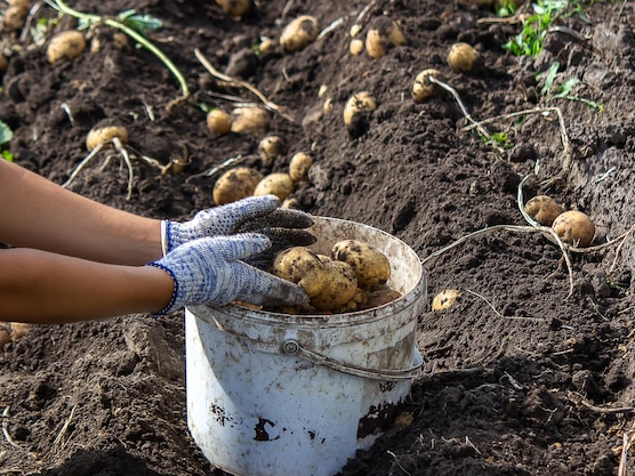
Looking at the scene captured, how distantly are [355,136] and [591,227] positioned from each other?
1.27 meters

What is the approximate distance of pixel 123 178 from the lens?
4.20m

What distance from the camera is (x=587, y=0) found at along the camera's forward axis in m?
4.05

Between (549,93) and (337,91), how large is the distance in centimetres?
111

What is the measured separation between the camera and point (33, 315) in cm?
217

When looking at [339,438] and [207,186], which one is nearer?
[339,438]

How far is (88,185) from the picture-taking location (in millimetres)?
4208

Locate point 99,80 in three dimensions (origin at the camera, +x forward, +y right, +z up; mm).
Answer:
(4865, -1188, 861)

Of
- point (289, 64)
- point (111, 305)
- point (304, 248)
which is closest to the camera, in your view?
point (111, 305)

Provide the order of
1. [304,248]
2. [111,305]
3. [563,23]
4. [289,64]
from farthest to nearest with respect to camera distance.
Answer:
1. [289,64]
2. [563,23]
3. [304,248]
4. [111,305]

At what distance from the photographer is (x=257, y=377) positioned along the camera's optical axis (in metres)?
2.39

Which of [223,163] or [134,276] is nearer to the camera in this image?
[134,276]

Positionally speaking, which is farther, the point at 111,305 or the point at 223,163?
the point at 223,163

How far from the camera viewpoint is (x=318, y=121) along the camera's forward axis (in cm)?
444

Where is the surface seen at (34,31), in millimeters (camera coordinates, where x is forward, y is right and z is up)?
(5666, -1798, 1315)

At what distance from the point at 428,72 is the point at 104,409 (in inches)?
83.5

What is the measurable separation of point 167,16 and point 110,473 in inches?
147

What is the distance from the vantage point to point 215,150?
4548 millimetres

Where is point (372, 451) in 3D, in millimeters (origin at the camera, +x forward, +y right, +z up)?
(2512, 156, -602)

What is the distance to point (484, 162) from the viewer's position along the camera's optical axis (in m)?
3.63

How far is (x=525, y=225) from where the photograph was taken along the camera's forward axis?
10.8 ft

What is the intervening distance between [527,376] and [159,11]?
150 inches

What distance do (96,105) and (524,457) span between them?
316cm
